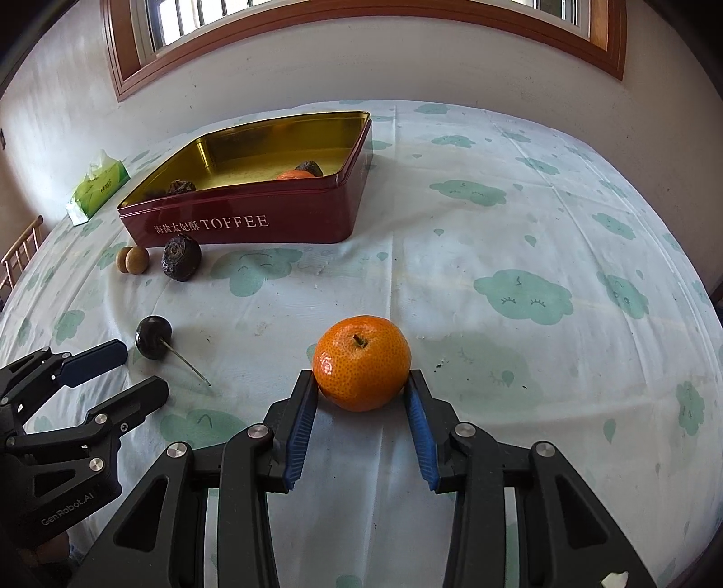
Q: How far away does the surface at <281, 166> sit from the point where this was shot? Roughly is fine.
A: Approx. 0.28 m.
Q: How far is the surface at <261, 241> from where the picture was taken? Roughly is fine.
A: Approx. 0.20 m.
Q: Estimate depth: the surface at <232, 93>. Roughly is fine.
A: Approx. 0.54 m.
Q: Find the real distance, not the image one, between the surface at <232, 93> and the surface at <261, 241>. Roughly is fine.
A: Approx. 0.69 m.
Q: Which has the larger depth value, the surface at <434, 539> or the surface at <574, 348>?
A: The surface at <574, 348>.
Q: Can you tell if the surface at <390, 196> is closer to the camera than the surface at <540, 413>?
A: No.
